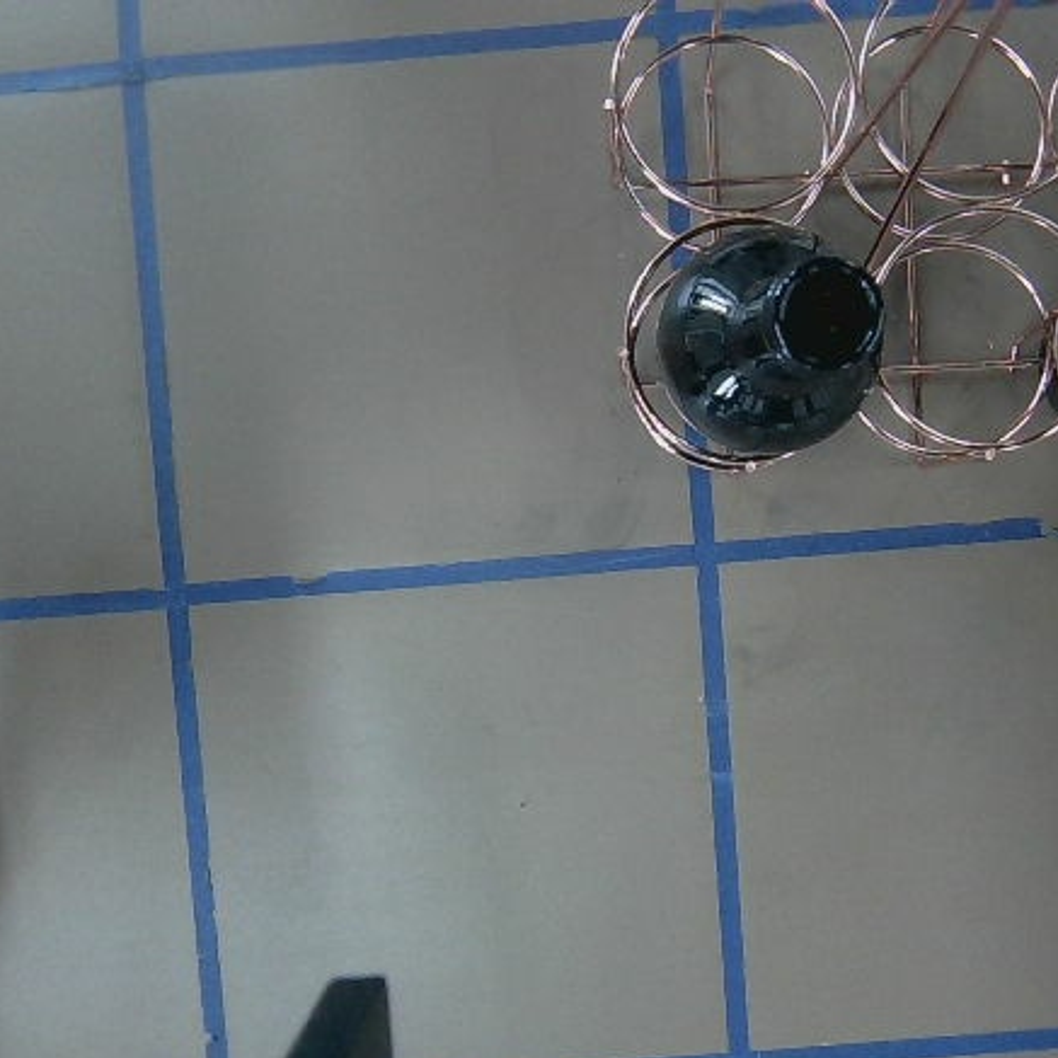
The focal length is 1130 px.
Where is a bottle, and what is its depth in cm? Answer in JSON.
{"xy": [768, 320], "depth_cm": 26.4}
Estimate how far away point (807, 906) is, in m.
0.526
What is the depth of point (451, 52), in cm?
50.7
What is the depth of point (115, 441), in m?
0.517
